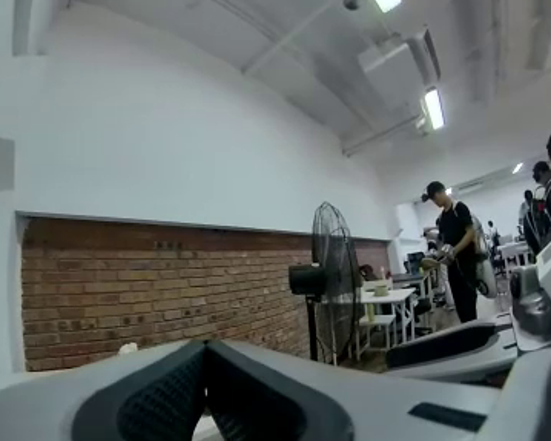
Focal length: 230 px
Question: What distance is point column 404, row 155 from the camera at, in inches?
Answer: 196in or so.

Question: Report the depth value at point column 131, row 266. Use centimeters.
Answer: Estimated at 104cm.

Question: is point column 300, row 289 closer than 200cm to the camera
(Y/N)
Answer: Y

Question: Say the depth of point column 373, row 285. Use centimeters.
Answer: Depth: 243cm.

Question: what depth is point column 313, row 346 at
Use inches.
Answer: Estimated at 46in.

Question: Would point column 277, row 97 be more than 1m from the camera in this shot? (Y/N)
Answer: Y

